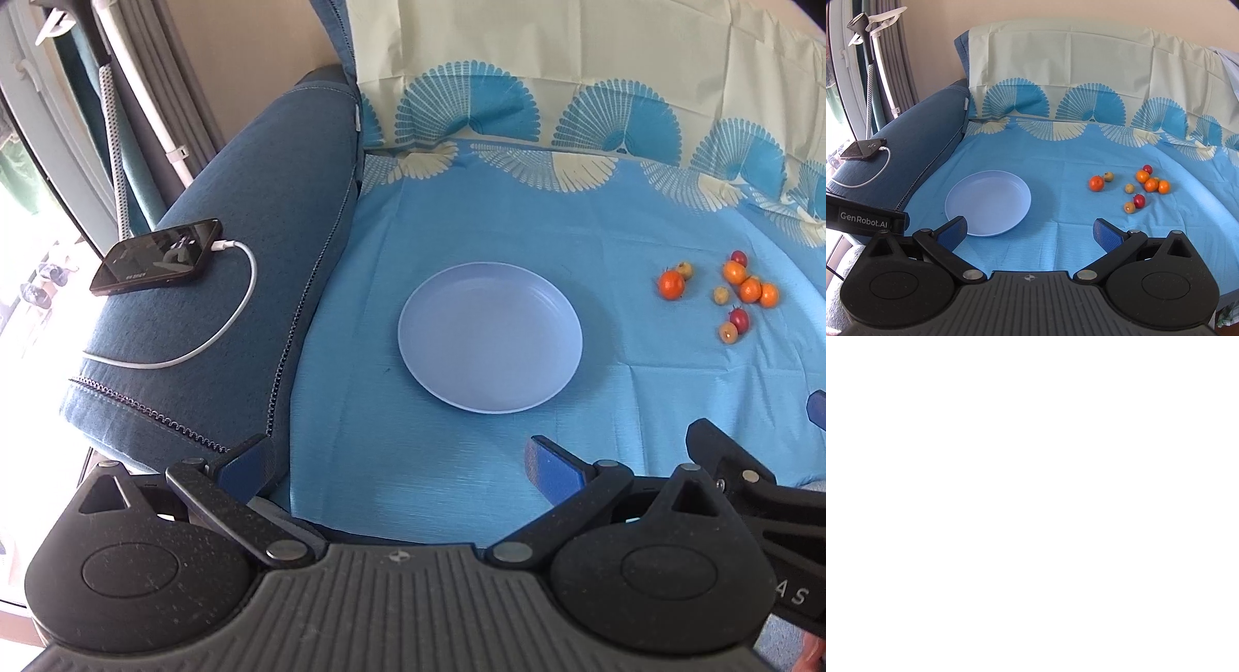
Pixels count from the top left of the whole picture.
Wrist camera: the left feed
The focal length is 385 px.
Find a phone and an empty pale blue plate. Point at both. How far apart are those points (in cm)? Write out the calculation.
Phone: pixel (157, 256), depth: about 31.2 cm
Empty pale blue plate: pixel (489, 336), depth: about 41.5 cm
Offset across the image: about 34.3 cm
Depth offset = 41.5 - 31.2 = 10.3 cm
Straight-line distance = sqrt(offset across the image^2 + depth offset^2) = sqrt(34.3^2 + 10.3^2) = 35.8 cm
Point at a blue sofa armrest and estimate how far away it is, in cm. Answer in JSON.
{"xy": [280, 233], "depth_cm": 39.8}
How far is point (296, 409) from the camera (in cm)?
36.4
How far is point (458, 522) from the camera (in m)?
0.32
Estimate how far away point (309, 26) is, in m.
0.62
